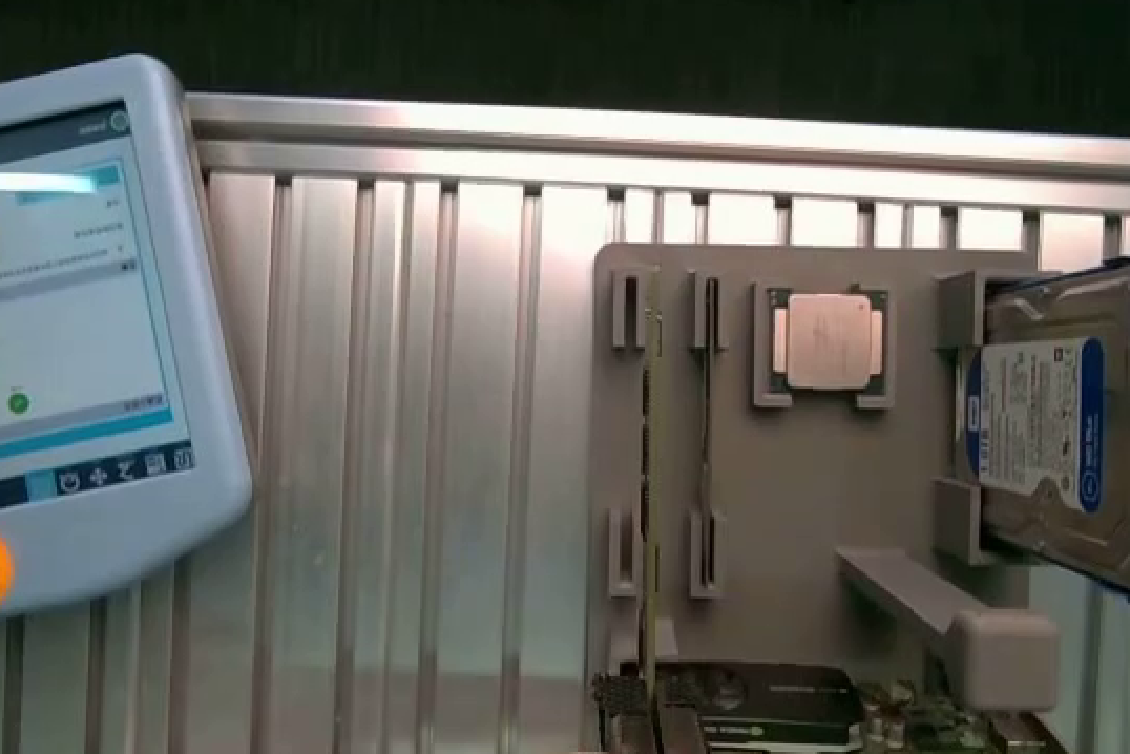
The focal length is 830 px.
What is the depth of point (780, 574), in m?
0.385
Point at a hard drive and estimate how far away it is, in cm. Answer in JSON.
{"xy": [1074, 427], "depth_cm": 28.5}
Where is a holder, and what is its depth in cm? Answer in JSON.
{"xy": [780, 498], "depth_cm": 38.5}
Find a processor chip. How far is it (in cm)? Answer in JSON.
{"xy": [824, 334], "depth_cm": 37.3}
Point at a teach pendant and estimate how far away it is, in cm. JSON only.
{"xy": [66, 330], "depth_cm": 35.7}
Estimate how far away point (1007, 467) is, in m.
0.330
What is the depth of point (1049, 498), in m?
0.301
